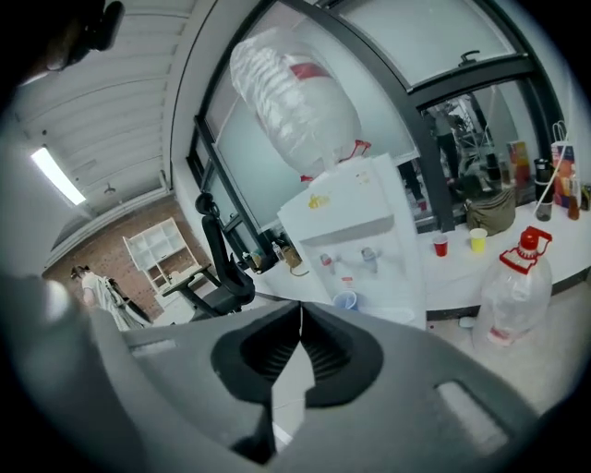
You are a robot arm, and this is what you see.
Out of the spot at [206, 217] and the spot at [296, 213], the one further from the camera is the spot at [206, 217].
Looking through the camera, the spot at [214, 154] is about five feet away.
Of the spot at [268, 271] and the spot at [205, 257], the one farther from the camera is the spot at [205, 257].
